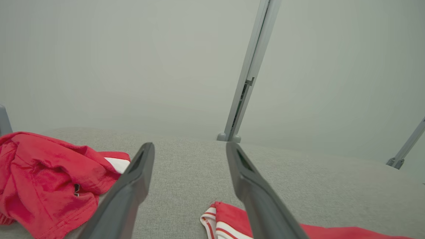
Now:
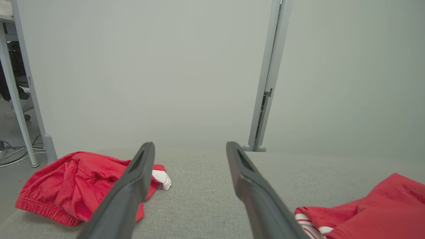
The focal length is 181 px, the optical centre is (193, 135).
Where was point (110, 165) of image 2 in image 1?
[59, 151]
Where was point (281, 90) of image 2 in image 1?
[262, 81]
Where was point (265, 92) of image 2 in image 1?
[246, 80]
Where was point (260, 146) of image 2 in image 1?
[235, 135]
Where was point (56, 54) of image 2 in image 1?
[11, 10]
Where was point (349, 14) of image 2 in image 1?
[339, 10]
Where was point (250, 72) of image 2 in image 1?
[233, 57]
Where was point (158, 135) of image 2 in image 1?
[130, 116]
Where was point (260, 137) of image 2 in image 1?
[237, 126]
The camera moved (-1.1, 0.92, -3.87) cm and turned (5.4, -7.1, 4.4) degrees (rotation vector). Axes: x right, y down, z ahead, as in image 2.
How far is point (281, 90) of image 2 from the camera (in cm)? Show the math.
In image 1: (262, 81)
Lens distortion: small
With the camera's turn undone = (262, 81) rotated by (-5.4, 7.1, -4.4) degrees = (283, 91)
Disparity in x = 283 - 281 = 2 px, too small to triangulate
Depth by eye ≈ 74.3 cm
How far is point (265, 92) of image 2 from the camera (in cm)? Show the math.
In image 1: (246, 80)
Lens distortion: small
With the camera's turn undone = (246, 80) rotated by (-5.4, 7.1, -4.4) degrees = (266, 91)
Disparity in x = 266 - 265 = 1 px, too small to triangulate
Depth by eye ≈ 76.0 cm
